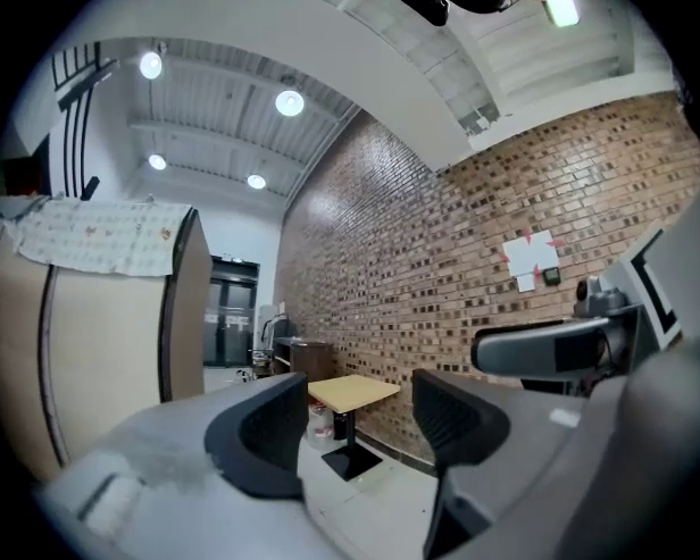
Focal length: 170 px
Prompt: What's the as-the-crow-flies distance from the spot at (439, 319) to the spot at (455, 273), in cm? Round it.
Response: 35

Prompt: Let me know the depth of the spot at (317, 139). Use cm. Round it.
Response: 385

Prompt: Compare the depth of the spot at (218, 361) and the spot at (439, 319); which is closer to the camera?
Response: spot at (439, 319)

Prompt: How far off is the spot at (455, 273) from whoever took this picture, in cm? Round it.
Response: 107

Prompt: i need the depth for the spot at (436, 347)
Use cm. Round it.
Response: 108

